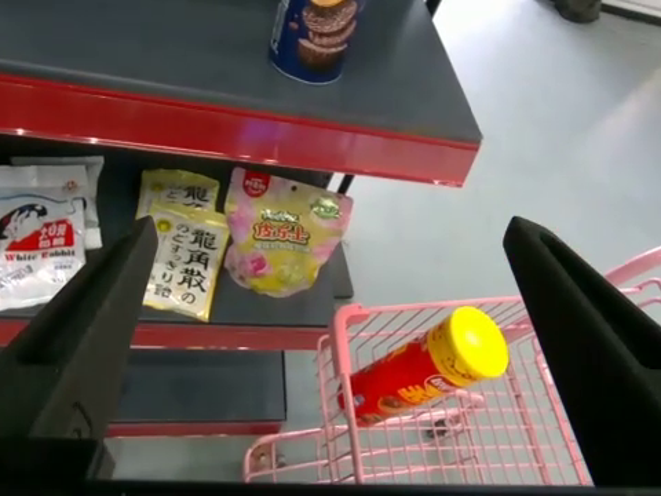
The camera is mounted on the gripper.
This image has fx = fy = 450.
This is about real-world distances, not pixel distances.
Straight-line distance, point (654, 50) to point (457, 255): 2.5 m.
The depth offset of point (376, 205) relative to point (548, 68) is -0.9 m.
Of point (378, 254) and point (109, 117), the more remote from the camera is point (378, 254).
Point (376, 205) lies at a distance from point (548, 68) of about 1.6 m.
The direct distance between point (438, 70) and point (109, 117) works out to 0.3 m.
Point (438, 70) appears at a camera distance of 0.5 m.
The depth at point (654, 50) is 3.1 m.
